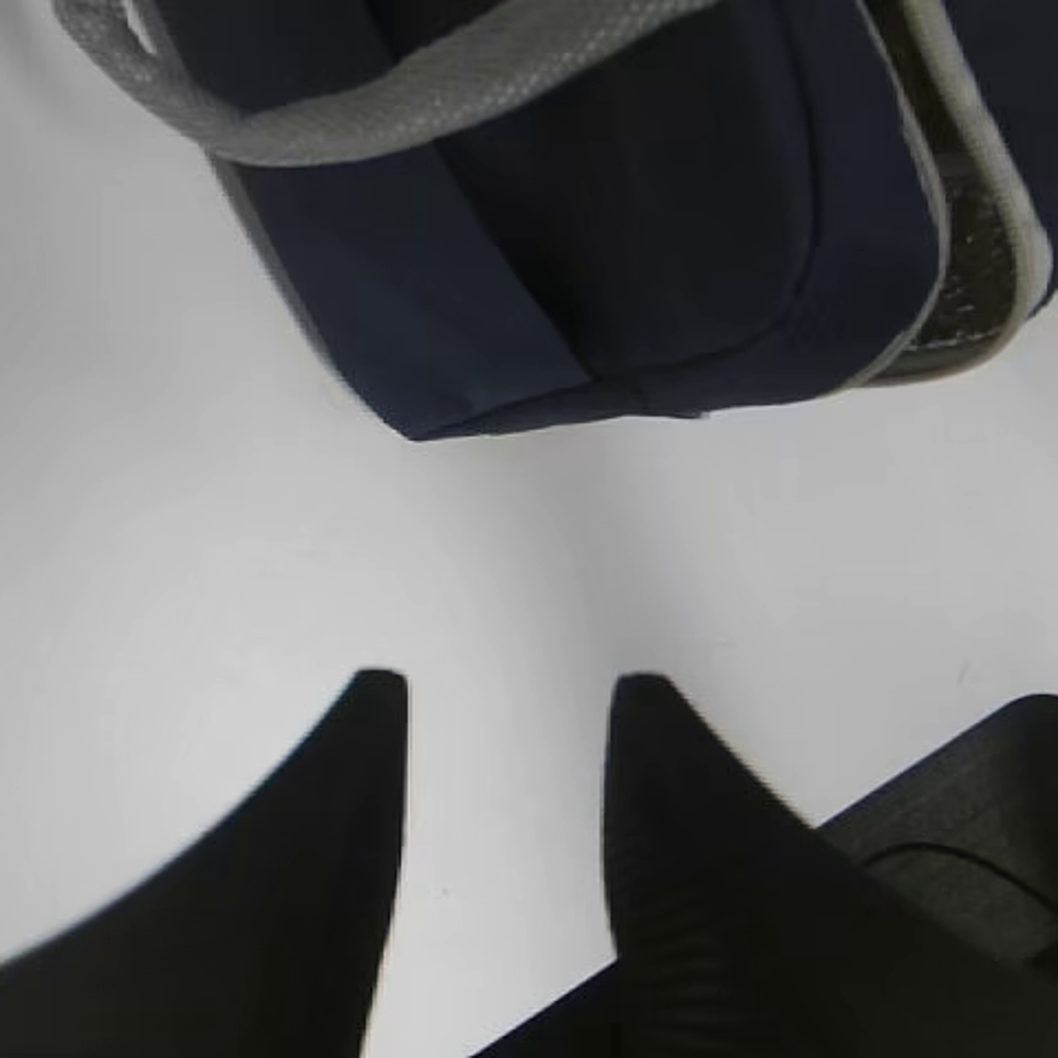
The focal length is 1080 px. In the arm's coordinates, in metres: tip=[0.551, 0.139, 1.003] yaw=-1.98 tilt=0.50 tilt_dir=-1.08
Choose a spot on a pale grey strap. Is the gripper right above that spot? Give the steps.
Pale grey strap: at (530, 45)
Going straight down, the gripper lands at: (283, 611)
Gap right in the picture ≈ 0.013 m
Gap up in the picture ≈ 0.097 m
Picture right, in the arm's axes = (cos(yaw), sin(yaw)) = (cos(-1.98), sin(-1.98)) = (-0.398, -0.917)
Picture up, in the arm's axes = (-sin(yaw), cos(yaw)) = (0.917, -0.398)
Move = gap right × picture right + gap up × picture up = 0.013 × (-0.398, -0.917) + 0.097 × (0.917, -0.398) = (0.084, -0.051) m
New position = tip + move = (0.551, 0.139) + (0.084, -0.051) = (0.635, 0.088) m
Distance to move = √(0.084² + (-0.051)²) = 0.098 m
Lined up (within 0.02 m)? 0.098 ≥ 0.02, so no
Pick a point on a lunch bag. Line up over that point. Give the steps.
Lunch bag: at (534, 214)
Going straight down, the gripper lands at: (283, 611)
Gap right in the picture ≈ 0.029 m
Gap up in the picture ≈ 0.084 m
Picture right, in the arm's axes = (cos(yaw), sin(yaw)) = (cos(-1.98), sin(-1.98)) = (-0.398, -0.917)
Picture up, in the arm's axes = (-sin(yaw), cos(yaw)) = (0.917, -0.398)
Move = gap right × picture right + gap up × picture up = 0.029 × (-0.398, -0.917) + 0.084 × (0.917, -0.398) = (0.065, -0.060) m
New position = tip + move = (0.551, 0.139) + (0.065, -0.060) = (0.616, 0.079) m
Distance to move = √(0.065² + (-0.060)²) = 0.088 m
Lined up before the move (within 0.02 m)? 0.088 ≥ 0.02, so no
